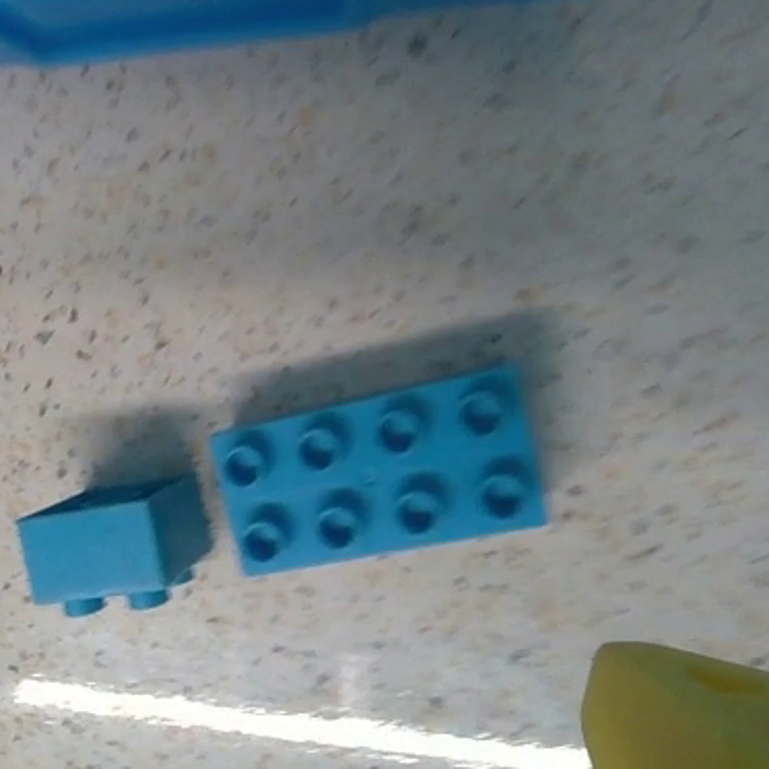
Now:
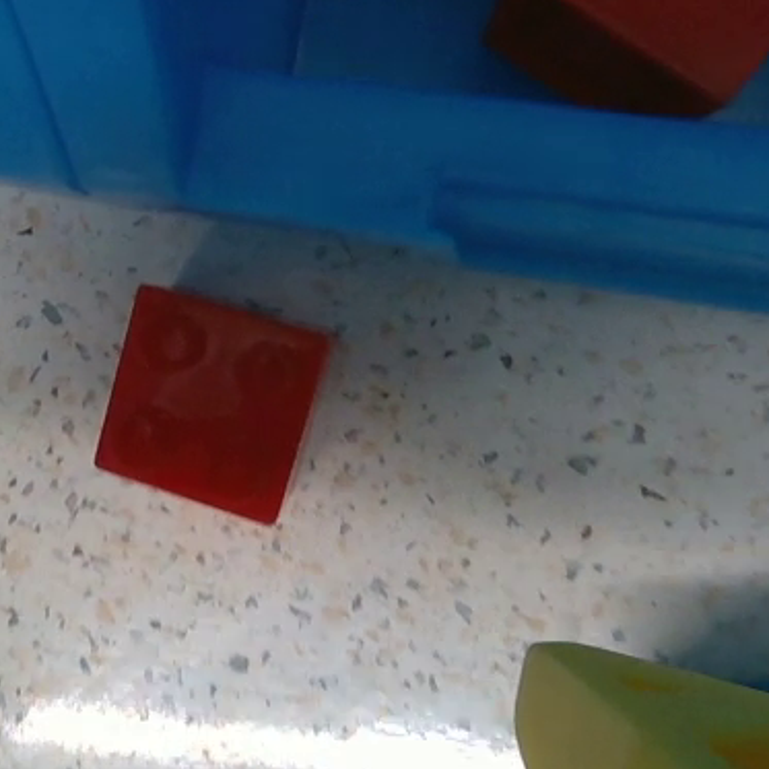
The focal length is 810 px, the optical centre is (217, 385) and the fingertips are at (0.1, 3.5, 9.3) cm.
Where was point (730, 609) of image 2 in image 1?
[132, 431]
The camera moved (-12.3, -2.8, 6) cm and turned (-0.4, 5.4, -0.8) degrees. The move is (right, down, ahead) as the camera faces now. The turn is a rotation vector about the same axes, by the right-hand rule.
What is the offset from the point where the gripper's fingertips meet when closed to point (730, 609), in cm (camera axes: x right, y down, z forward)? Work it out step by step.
Same point in image 1: (132, 431)
Lens distortion: small
Without the rotation = (132, 431) rotated by (0.4, -5.4, 0.8) degrees = (53, 424)
Parallax in x = 53 - 730 = -677 px
Pixels from centre = 53 - 217 = -164 px
Depth = (focal length * move right - pixels from centre * move ahead) / parallax = (810 * (-12.3) - (-164) * 6) / (-677) = (-9963 - (-984)) / (-677) = -8979 / (-677) = 13.3 cm
Right of the camera = (x - centre x) * depth / focal length = (730 - 217) * 13.3 / 810 = 8.4 cm
Down from the camera = (y - centre y) * depth / focal length = (609 - 385) * 13.3 / 810 = 3.7 cm
From the fingertips = (right, down, depth) - fingertips = (8.4, 3.7, 13.3) - (0.1, 3.5, 9.3) = (8.3, 0.2, 4.0) cm
Would closing now pinch that exact spot? no
